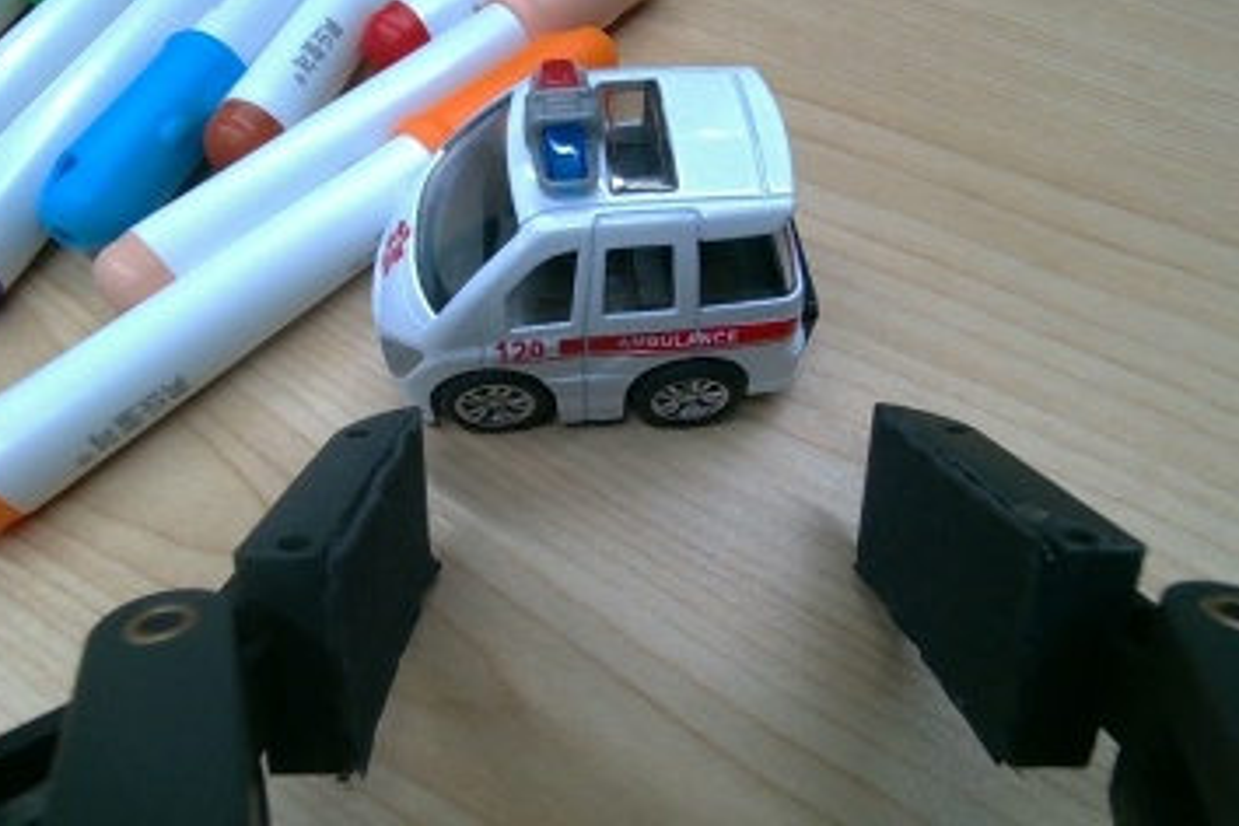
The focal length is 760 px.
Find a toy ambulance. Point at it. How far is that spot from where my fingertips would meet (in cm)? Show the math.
Where the fingertips would meet: pixel (640, 450), depth ≈ 11.2 cm
Toy ambulance: pixel (593, 285), depth ≈ 9.6 cm
Forward = object depth − fingertip depth = 9.6 − 11.2 = -1.6 cm
Right of the fingertips ≈ -0.7 cm
Down from the fingertips ≈ -2.2 cm
Distance = √(forward² + right² + down²) = √((-1.6)² + (-0.7)² + (-2.2)²) = 2.8 cm
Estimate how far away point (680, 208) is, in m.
0.09
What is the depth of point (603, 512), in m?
0.11
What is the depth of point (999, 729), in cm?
6.9
